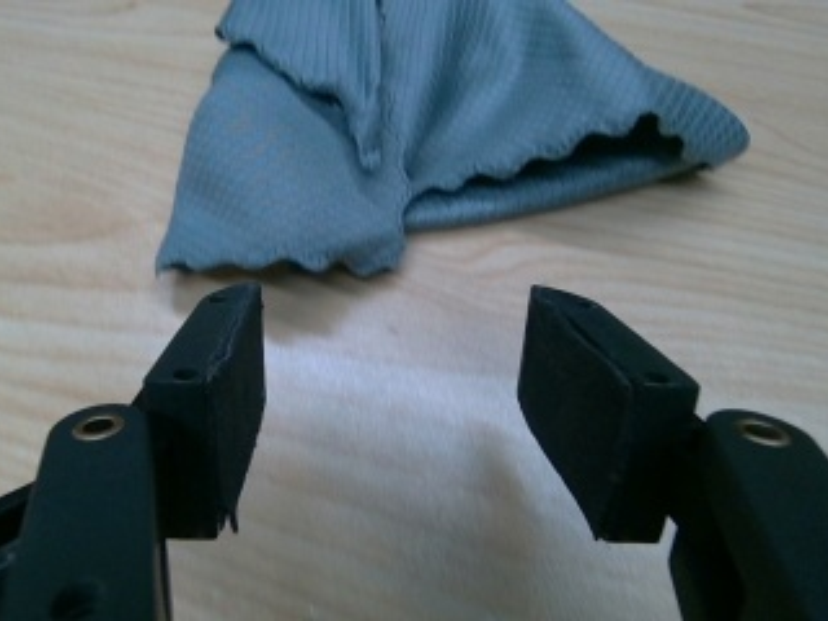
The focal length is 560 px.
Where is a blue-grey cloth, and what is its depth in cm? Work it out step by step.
Location: (399, 115)
Edges: (190, 137), (746, 137)
Apparent size = 746 - 190 = 556 px
Physical size ≈ 14.0 cm
Depth = focal length · physical size / apparent size = 560 · 14.0 / 556 = 14.1 cm
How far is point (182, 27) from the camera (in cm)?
21.3
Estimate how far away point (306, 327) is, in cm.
13.8
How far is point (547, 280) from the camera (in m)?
0.140
